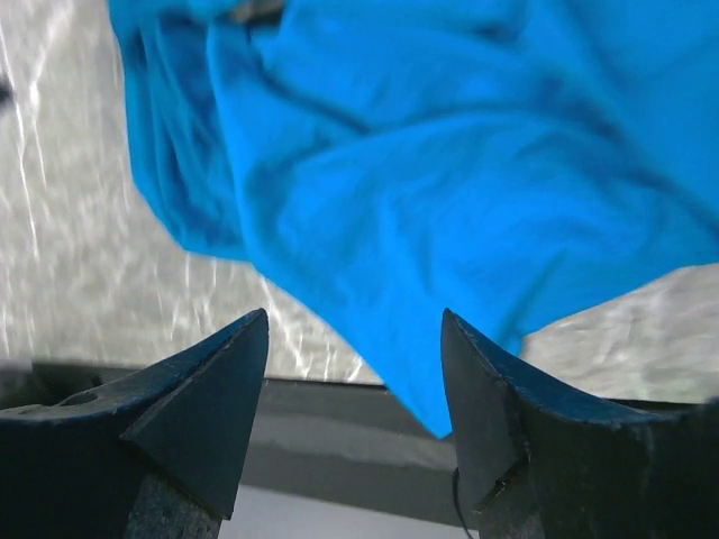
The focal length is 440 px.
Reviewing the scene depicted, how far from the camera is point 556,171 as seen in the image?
0.749 feet

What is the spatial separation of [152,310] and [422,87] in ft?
1.029

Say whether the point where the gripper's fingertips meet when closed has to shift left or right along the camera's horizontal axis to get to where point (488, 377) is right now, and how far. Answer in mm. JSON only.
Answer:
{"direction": "right", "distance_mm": 29}

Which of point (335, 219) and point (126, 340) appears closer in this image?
point (335, 219)

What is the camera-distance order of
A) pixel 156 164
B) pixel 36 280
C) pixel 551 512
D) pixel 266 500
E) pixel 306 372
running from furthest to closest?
pixel 36 280 → pixel 266 500 → pixel 306 372 → pixel 156 164 → pixel 551 512

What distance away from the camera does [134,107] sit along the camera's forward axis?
1.051ft

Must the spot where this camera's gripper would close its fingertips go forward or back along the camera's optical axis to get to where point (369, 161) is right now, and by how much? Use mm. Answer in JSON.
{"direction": "forward", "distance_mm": 100}

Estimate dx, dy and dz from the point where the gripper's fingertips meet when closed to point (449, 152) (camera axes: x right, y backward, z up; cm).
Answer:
(4.9, -9.0, 8.1)

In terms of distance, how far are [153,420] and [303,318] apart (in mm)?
264

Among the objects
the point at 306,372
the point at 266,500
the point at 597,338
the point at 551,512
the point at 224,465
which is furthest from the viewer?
the point at 266,500

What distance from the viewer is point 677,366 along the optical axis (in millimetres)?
242

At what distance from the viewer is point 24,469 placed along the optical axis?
50 mm

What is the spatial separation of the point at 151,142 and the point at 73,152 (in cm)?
11.4

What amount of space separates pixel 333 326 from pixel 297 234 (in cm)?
8.0

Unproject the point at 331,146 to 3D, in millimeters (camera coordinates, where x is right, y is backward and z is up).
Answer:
(-20, -247, 67)

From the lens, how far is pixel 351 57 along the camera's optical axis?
22.4cm

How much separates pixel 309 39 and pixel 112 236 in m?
0.276

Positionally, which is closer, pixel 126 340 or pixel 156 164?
pixel 156 164

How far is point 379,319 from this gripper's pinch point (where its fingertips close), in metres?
0.159

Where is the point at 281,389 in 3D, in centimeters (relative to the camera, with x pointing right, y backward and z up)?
(-7.2, -36.5, -10.1)

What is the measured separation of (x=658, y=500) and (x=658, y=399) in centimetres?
25.8

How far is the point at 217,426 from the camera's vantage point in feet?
0.330

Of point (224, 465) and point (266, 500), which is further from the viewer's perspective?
point (266, 500)

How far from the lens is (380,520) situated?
0.365m

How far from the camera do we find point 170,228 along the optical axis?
321 mm

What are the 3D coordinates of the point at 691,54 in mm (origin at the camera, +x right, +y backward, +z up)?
(143, -194, 95)

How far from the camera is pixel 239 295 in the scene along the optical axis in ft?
1.158
